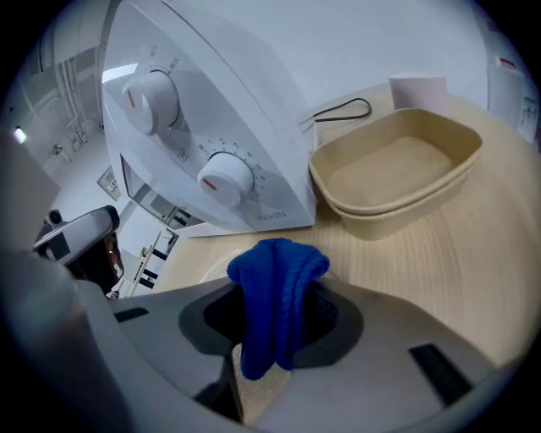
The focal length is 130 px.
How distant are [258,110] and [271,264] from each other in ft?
0.34

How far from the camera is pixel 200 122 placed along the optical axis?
0.06 m

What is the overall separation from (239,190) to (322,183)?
0.209 ft

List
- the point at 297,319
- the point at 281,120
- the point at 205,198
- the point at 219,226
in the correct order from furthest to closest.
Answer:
the point at 219,226 > the point at 205,198 > the point at 281,120 > the point at 297,319

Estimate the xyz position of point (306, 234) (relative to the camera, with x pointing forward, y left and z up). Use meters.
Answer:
(0.142, -0.038, -0.025)

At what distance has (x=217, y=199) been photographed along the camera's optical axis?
0.09 m

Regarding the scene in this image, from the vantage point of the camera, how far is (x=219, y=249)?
227 millimetres

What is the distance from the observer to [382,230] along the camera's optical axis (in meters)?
0.08

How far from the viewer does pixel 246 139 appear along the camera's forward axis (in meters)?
0.07

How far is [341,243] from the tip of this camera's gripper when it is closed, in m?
0.08

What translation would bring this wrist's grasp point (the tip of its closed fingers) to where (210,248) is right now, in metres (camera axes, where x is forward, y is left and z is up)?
(0.142, 0.123, -0.022)

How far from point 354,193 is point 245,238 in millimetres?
164

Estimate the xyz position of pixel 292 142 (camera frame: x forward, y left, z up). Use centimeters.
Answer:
(10.2, -1.7, 6.1)

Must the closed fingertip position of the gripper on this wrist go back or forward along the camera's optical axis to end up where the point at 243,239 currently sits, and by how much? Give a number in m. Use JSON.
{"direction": "forward", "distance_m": 0.096}

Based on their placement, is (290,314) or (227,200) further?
(227,200)

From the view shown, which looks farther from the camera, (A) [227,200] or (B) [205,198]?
(B) [205,198]

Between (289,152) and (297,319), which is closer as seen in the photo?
(297,319)

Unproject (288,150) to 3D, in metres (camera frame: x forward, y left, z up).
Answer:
(0.095, -0.013, 0.049)

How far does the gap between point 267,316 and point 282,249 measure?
48 mm

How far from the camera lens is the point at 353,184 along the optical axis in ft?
0.43

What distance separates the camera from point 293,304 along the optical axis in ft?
0.23

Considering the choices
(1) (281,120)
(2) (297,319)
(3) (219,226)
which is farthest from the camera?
(3) (219,226)

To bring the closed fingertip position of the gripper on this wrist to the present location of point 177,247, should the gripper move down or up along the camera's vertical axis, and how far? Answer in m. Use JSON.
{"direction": "down", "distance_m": 0.074}

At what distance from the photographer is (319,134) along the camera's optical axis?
0.824ft

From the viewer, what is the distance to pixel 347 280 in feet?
0.29

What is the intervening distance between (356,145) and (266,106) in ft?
0.39

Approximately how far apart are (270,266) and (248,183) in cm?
5.9
